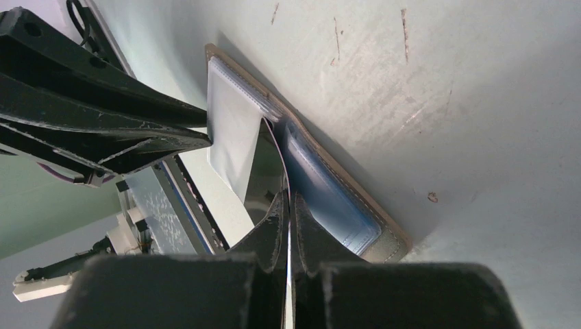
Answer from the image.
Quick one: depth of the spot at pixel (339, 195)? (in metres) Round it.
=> Roughly 0.13m.
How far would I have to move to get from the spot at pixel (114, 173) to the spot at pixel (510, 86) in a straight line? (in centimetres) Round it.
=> The distance is about 24cm.
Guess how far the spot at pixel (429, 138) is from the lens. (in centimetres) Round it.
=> That's 10cm.
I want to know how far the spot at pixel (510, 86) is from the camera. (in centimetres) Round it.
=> The camera is 8cm from the spot at pixel (510, 86).
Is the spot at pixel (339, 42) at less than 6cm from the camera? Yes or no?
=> No.
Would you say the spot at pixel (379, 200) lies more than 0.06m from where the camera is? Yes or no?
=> Yes.
